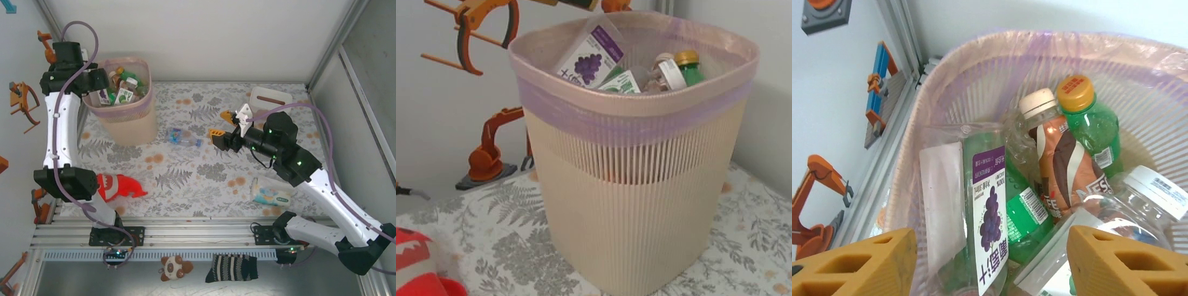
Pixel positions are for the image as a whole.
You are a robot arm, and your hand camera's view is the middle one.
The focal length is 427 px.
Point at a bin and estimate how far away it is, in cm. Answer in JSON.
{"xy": [632, 206], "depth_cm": 46.5}
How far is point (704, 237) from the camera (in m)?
0.592
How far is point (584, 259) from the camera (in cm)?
56.3
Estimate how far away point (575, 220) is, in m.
0.529
